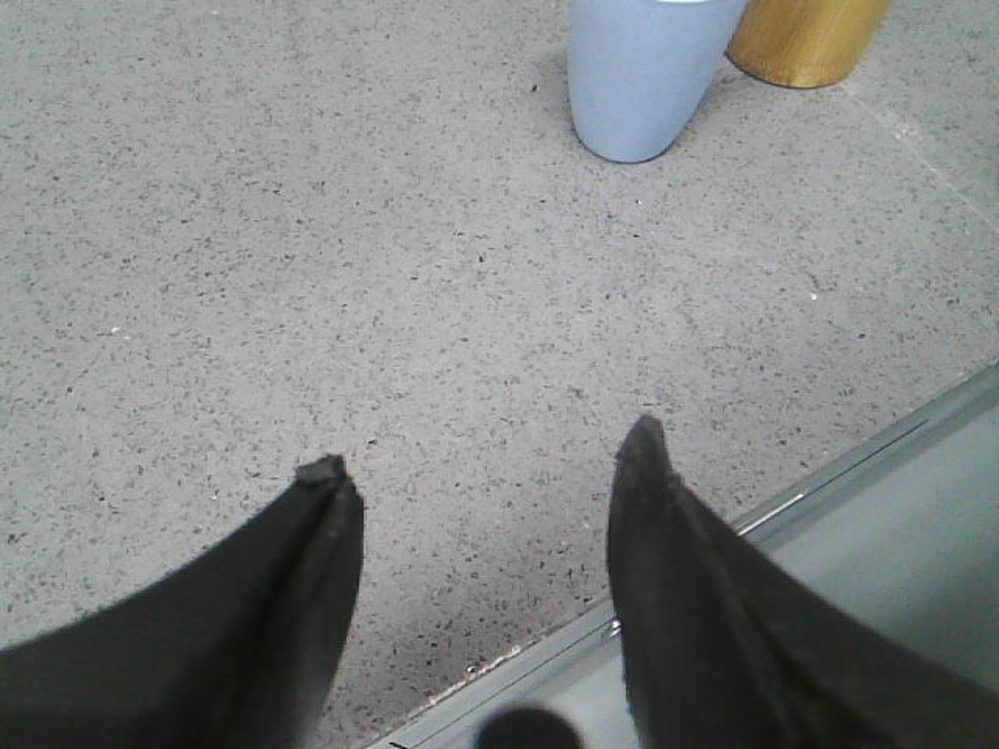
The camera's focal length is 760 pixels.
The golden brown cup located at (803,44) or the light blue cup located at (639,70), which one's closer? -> the light blue cup
